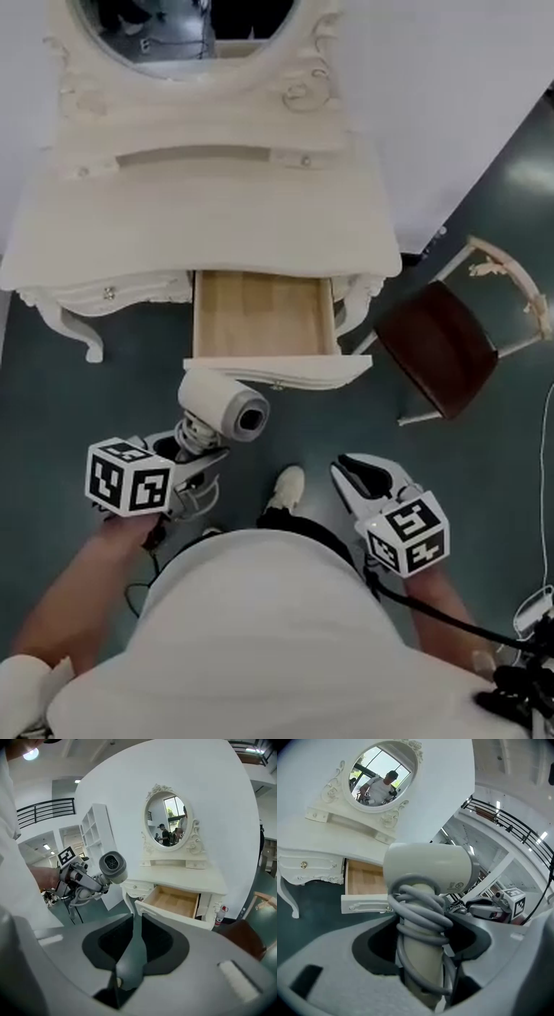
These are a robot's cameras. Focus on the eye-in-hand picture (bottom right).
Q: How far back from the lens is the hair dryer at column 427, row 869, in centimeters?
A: The camera sees the hair dryer at column 427, row 869 at a depth of 10.8 centimeters.
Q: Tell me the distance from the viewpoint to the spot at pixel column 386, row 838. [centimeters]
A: Looking through the camera, the spot at pixel column 386, row 838 is about 64.2 centimeters away.
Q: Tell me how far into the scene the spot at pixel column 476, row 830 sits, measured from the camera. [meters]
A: The spot at pixel column 476, row 830 is at a depth of 2.077 meters.
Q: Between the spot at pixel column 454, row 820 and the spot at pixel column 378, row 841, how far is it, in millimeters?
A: The direct distance between the spot at pixel column 378, row 841 and the spot at pixel column 454, row 820 works out to 3607 millimeters.
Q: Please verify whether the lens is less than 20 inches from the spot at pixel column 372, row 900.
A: yep
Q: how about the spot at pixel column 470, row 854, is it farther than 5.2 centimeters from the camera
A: yep
